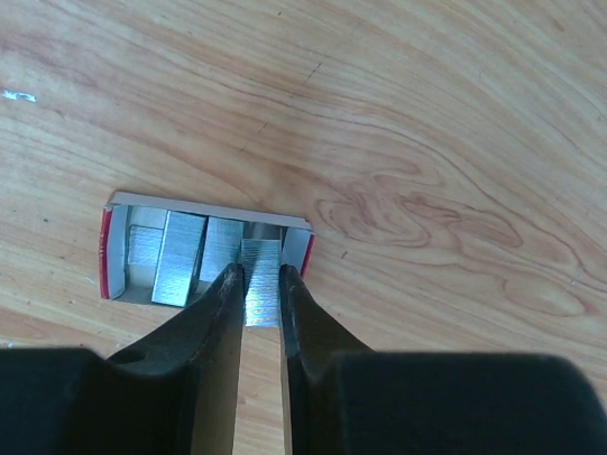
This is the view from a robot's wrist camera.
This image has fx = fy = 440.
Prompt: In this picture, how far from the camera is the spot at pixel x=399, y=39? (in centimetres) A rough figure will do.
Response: 13 centimetres.

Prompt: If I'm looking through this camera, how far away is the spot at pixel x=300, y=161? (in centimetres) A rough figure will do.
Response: 14 centimetres.

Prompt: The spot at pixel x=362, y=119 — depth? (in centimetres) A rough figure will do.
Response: 14 centimetres.

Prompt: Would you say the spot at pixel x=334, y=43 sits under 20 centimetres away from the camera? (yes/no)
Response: Yes.

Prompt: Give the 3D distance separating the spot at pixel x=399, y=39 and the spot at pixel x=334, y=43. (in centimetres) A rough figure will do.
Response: 2 centimetres.

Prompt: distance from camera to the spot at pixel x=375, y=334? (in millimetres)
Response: 184 millimetres.

